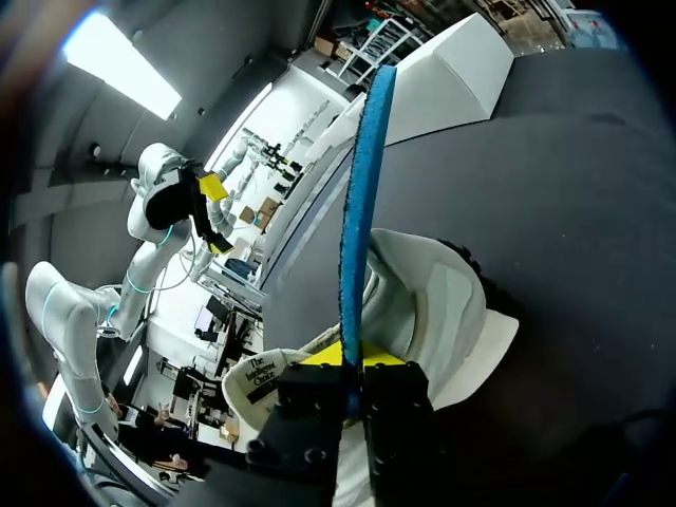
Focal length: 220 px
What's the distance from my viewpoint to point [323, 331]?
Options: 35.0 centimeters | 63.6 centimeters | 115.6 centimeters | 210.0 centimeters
35.0 centimeters
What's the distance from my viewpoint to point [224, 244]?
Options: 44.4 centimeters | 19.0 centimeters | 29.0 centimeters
29.0 centimeters
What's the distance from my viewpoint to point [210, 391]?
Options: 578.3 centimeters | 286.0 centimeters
286.0 centimeters
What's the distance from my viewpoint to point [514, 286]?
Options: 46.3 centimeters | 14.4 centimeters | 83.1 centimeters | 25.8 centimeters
14.4 centimeters
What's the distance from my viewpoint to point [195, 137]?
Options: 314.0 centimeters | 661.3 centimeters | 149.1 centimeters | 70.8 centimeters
314.0 centimeters
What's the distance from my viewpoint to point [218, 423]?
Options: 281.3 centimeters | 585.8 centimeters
281.3 centimeters
